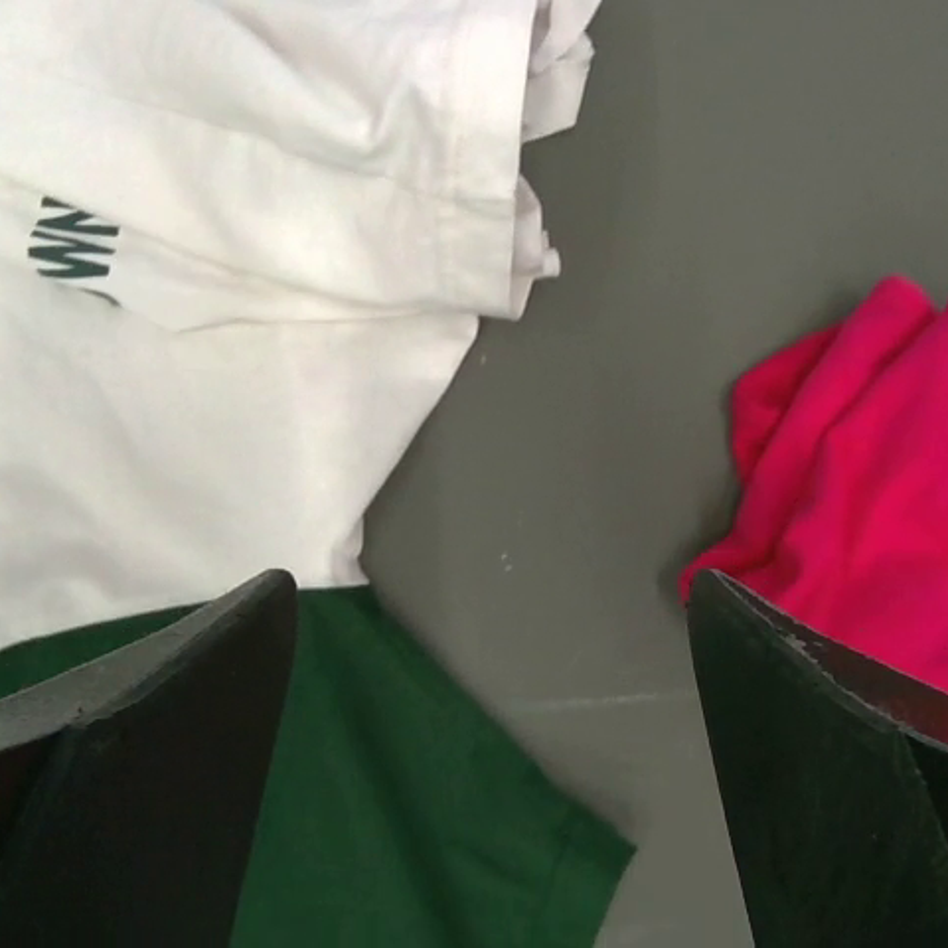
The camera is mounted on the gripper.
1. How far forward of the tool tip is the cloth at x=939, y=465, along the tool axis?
~0.114 metres
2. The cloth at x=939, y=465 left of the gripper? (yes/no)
no
